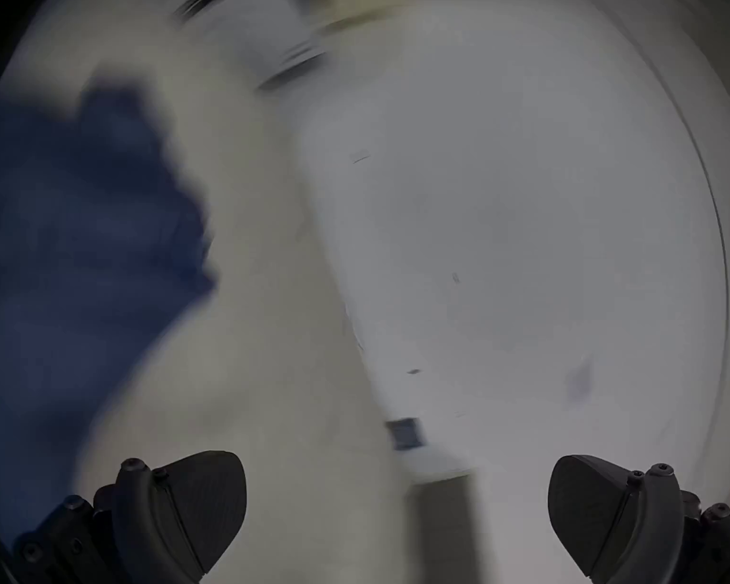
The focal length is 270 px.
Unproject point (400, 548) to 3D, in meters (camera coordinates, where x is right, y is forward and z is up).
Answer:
(0.095, 0.672, -0.920)

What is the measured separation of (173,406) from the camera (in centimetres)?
23.3

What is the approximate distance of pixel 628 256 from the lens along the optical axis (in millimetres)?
908

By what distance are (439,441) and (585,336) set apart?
2.927 feet

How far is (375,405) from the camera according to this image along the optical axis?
1.179 m

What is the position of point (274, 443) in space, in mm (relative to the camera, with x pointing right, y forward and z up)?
(-156, 384, -242)

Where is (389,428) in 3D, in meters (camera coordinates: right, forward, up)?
(0.103, 1.178, -0.650)

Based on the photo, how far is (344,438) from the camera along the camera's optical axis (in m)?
0.678

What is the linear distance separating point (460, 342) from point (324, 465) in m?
0.792

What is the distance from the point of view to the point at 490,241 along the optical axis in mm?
1036

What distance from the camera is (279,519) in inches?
12.43

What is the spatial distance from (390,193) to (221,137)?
0.754 meters

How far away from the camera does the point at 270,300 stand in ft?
1.667

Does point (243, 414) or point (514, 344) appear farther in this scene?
point (514, 344)

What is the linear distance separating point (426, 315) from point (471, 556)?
3.228ft

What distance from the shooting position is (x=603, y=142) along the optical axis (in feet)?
2.852

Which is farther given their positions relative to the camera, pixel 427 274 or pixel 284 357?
pixel 427 274

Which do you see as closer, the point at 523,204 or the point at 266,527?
the point at 266,527

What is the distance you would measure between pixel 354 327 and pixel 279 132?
31.99 inches

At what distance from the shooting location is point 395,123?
105.2cm

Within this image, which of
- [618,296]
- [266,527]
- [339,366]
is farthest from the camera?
[618,296]

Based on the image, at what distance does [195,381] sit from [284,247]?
41.7cm

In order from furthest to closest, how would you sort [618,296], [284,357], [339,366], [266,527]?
[618,296] → [339,366] → [284,357] → [266,527]
